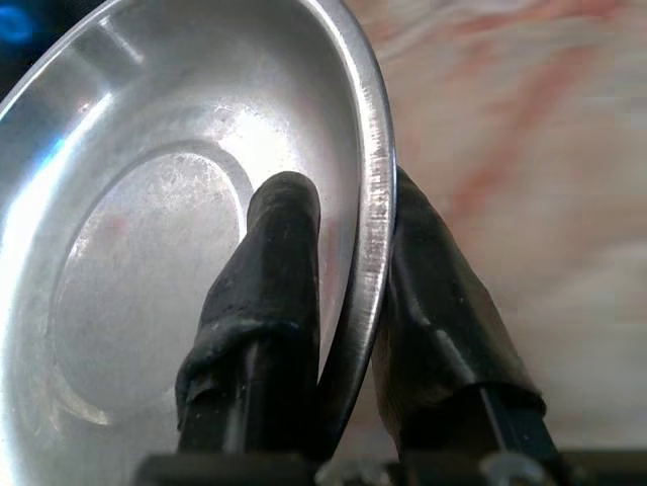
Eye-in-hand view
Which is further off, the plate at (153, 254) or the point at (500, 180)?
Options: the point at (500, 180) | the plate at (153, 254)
the point at (500, 180)
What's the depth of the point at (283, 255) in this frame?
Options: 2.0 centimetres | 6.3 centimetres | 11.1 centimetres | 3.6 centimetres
6.3 centimetres
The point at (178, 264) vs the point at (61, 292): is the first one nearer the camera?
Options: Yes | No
Yes
